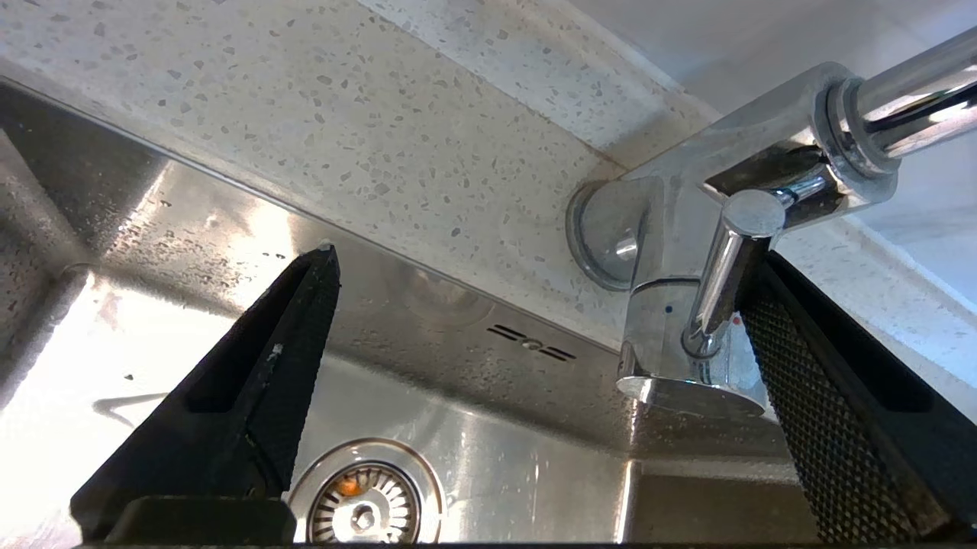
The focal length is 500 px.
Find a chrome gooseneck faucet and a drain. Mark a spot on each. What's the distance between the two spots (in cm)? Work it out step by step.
Chrome gooseneck faucet: pixel (791, 162), depth ≈ 14.1 cm
Drain: pixel (364, 512), depth ≈ 37.7 cm
Difference in the image plane ≈ 27.8 cm
Depth difference = 37.7 − 14.1 = 23.6 cm
Total distance = √(difference in the image plane² + depth difference²) = √(27.8² + 23.6²) = 36.5 cm
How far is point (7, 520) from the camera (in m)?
0.288
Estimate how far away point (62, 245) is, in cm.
28.6
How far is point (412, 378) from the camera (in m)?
0.393
